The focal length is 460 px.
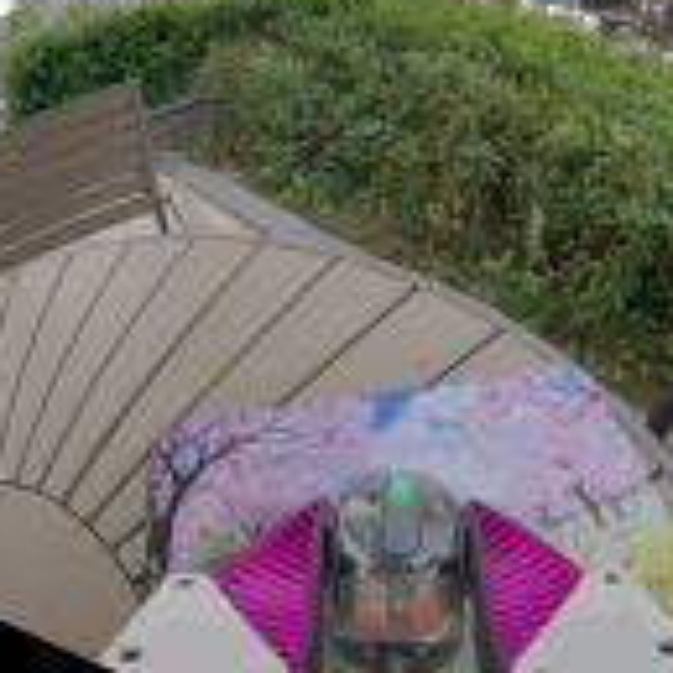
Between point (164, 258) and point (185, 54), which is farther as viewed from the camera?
point (185, 54)

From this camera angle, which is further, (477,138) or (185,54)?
(185,54)

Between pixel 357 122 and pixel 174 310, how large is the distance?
193.5 cm

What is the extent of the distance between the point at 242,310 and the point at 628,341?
4.298 ft

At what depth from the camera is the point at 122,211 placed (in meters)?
0.86

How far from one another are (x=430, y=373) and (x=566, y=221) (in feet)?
4.14

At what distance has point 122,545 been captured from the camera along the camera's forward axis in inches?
8.00

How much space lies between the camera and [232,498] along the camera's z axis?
0.22 metres

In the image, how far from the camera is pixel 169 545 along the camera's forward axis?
20.2 cm

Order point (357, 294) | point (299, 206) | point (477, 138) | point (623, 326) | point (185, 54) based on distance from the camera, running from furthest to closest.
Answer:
point (185, 54), point (299, 206), point (477, 138), point (623, 326), point (357, 294)

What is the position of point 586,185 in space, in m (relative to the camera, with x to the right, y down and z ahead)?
(0.755, -0.473, 1.196)

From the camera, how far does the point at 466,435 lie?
0.796 feet

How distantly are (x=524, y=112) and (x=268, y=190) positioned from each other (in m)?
1.33

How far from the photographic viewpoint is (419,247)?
5.734 ft

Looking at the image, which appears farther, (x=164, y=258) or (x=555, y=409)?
(x=164, y=258)

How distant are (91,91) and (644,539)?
3515mm

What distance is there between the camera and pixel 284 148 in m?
2.15

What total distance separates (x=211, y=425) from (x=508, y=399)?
0.18m

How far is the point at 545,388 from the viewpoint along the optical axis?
0.26m

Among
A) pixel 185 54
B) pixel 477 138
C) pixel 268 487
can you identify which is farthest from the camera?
pixel 185 54

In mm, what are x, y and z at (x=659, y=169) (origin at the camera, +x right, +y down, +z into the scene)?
(880, -476, 971)

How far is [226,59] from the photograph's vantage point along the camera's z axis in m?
2.24

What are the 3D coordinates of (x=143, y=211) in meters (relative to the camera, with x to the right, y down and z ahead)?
(-0.414, -0.259, 0.876)
